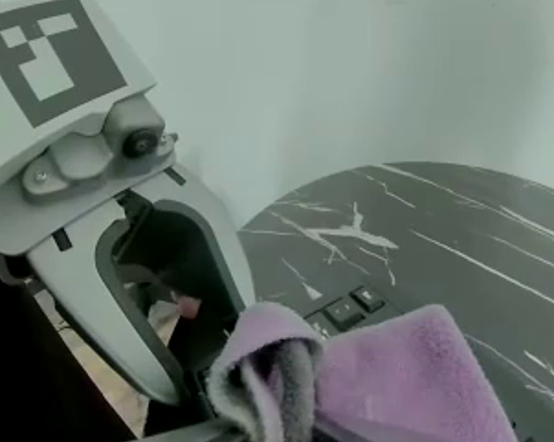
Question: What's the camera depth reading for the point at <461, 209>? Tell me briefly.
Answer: About 12.5 inches.

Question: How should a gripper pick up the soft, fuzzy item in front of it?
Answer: Pinch a raised fold firmly and lift slowly so it doesn't slip or drag nearby things along.

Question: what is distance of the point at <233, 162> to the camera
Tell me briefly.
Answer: Close to 38.1 inches.

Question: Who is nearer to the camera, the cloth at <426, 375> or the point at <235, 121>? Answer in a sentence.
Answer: The cloth at <426, 375> sits closer.

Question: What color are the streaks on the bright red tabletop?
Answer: White, but the tabletop is dark grey.

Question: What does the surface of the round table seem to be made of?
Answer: It looks like dark marble or a marble-patterned laminate.

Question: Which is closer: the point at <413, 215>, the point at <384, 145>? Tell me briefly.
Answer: The point at <413, 215>, by the look of it.

